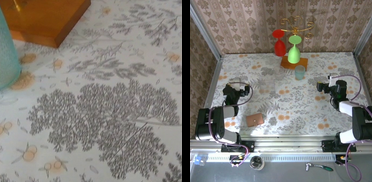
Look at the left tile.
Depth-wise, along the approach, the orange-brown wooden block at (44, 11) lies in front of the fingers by 0.271 meters.
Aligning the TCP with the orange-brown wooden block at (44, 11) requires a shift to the left.
